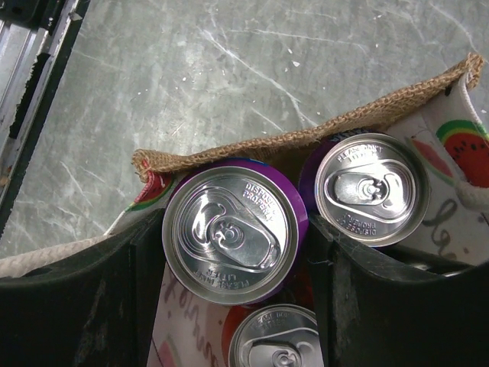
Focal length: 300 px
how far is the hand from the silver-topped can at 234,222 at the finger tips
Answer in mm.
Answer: The fingertips are 37 mm from the silver-topped can at 234,222.
